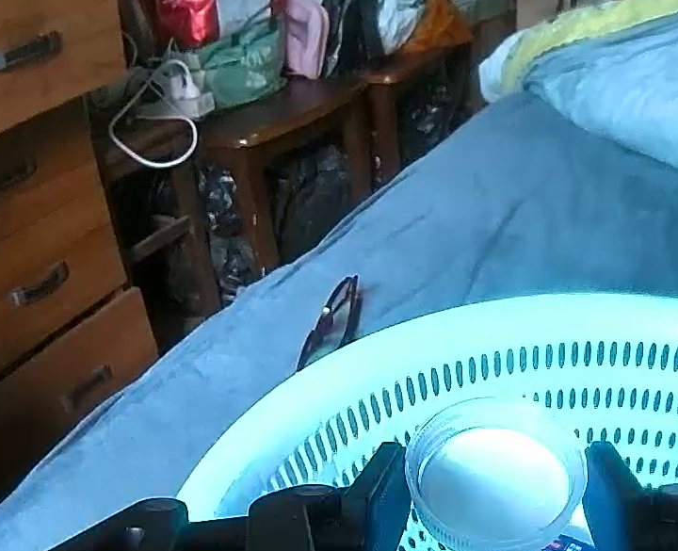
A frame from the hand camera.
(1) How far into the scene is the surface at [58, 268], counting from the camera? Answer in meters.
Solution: Roughly 1.13 meters.
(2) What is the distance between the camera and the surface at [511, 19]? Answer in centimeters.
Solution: It's roughly 210 centimeters from the lens.
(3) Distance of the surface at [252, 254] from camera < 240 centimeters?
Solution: yes
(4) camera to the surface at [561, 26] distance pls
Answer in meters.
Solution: 1.00 meters.
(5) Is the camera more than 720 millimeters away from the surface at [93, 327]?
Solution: yes
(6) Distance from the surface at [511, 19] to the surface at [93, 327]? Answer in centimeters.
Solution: It's about 160 centimeters.
